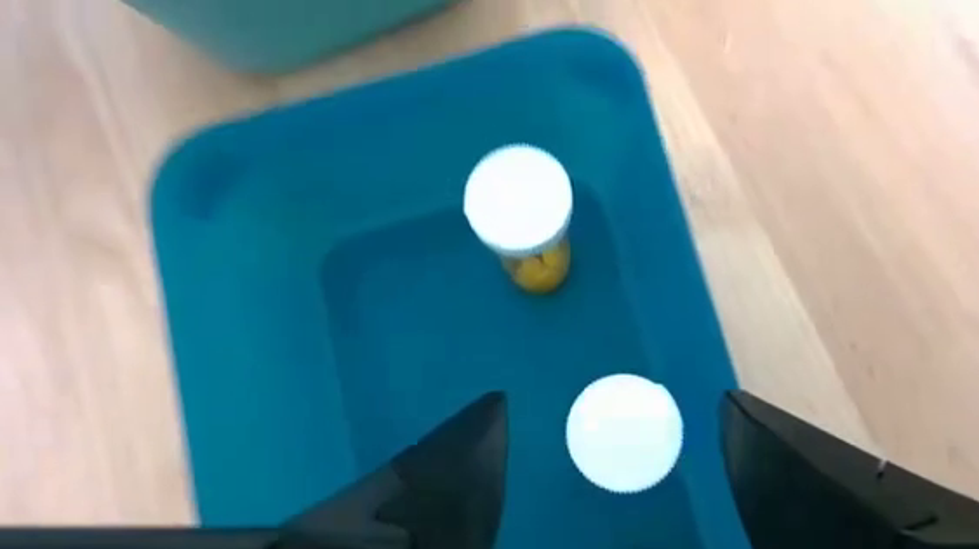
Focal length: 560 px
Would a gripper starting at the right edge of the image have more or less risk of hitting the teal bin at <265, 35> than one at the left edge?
less
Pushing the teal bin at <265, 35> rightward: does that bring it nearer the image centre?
yes
